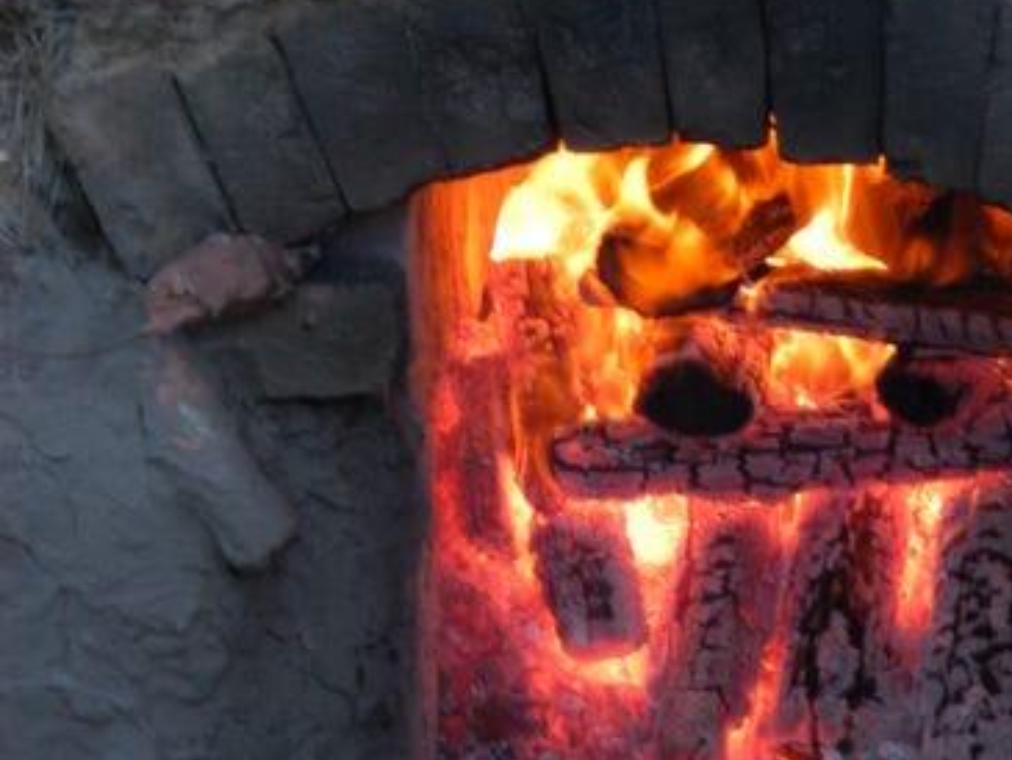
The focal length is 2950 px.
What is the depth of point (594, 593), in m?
5.180
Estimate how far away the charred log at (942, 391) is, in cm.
523.0
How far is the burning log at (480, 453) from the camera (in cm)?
508.2
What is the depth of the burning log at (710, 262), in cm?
524.2
